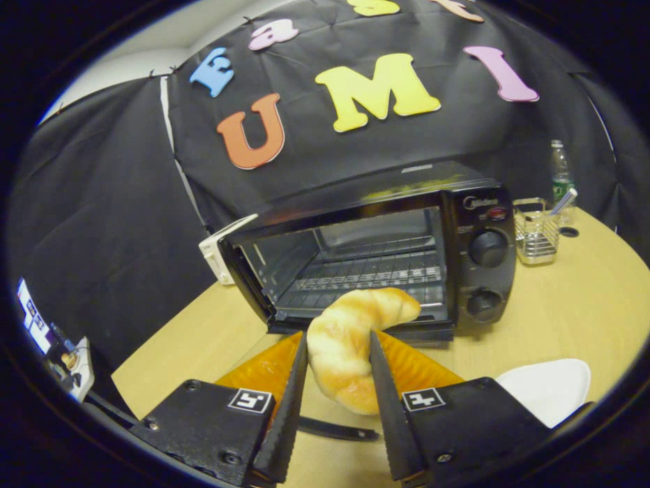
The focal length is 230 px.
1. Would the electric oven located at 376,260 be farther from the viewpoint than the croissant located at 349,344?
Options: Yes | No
Yes
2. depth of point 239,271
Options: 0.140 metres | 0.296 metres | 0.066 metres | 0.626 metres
0.296 metres
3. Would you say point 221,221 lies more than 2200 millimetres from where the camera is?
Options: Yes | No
No
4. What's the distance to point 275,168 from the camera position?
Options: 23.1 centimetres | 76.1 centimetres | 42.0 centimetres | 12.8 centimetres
76.1 centimetres
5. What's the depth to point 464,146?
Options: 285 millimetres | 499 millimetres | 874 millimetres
499 millimetres
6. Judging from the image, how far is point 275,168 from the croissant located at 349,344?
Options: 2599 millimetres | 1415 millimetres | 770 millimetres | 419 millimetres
770 millimetres
